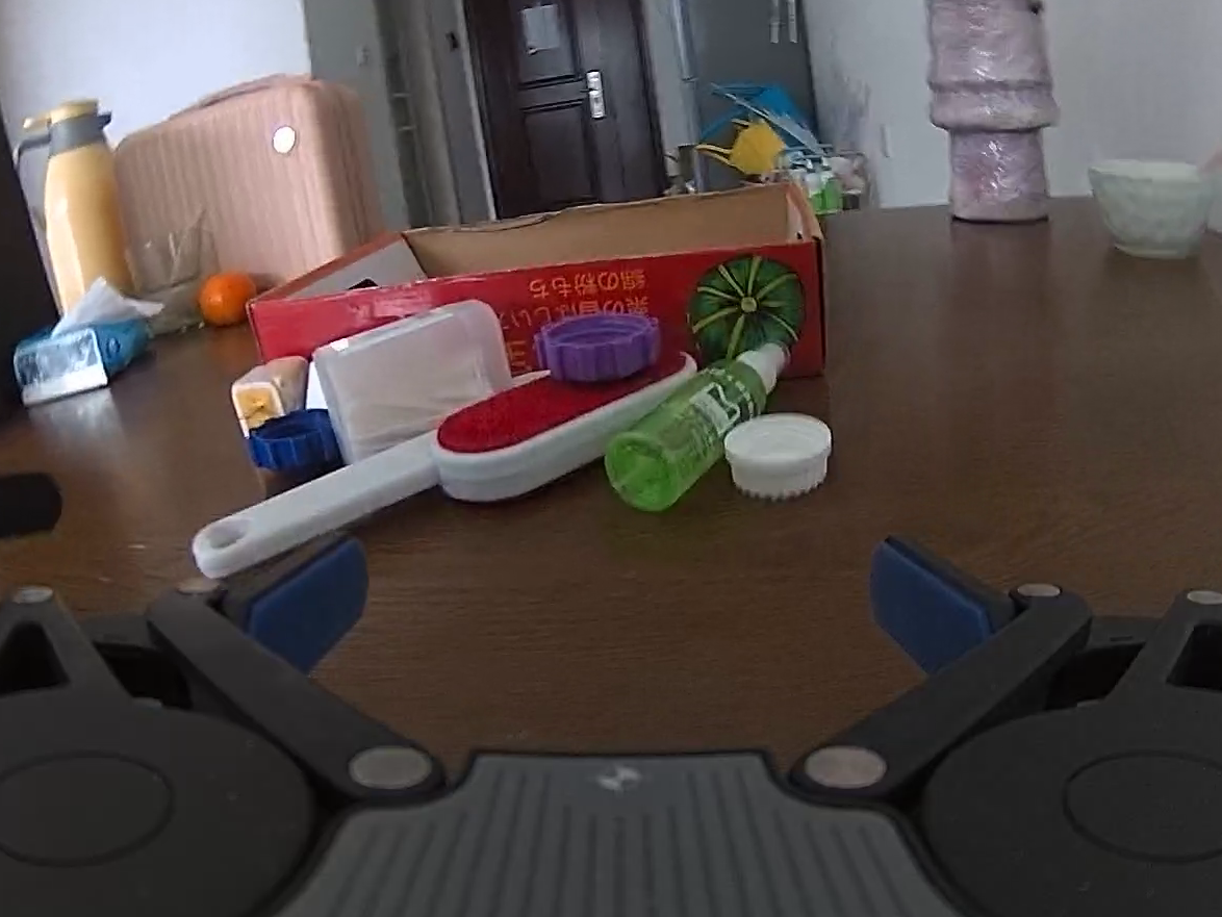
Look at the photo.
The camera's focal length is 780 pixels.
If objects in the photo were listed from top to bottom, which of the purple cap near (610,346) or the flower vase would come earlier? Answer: The flower vase.
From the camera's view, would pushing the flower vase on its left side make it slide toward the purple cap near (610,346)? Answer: No.
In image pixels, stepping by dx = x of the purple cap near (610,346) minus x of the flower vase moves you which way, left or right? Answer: Left.
